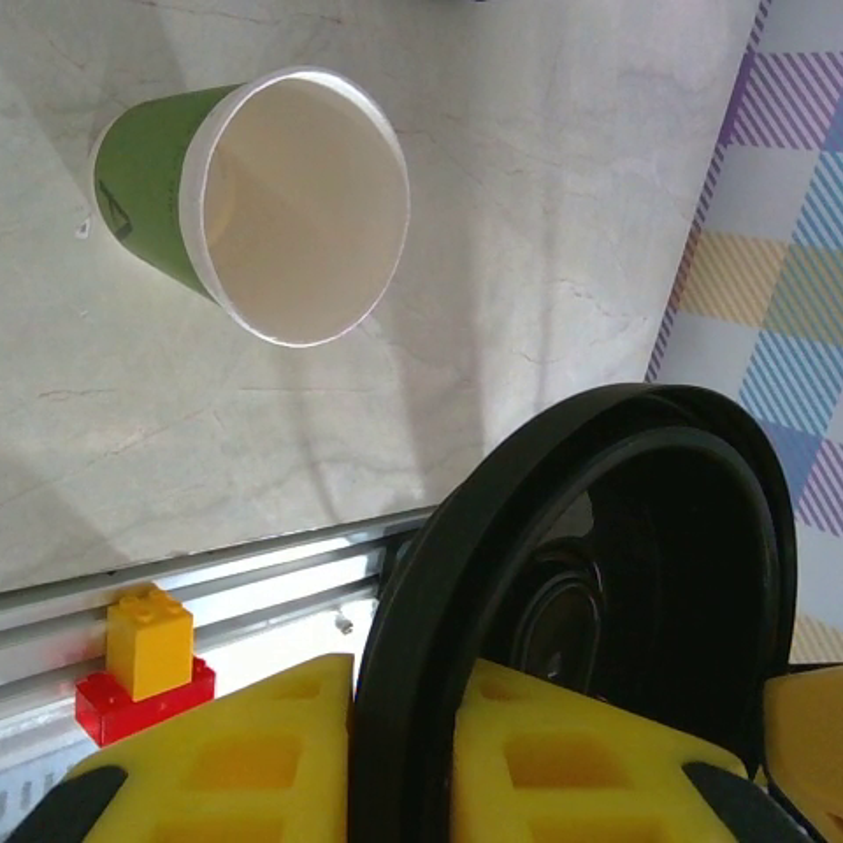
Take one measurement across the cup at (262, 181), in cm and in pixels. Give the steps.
True span ≈ 11.1 cm
Edge pixels: (144, 102), (394, 269)
Span in the image = √((394 - 144)² + (269 - 102)²) = 301 px
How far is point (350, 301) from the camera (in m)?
0.257
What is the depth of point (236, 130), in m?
0.295
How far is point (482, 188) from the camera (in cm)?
44.4
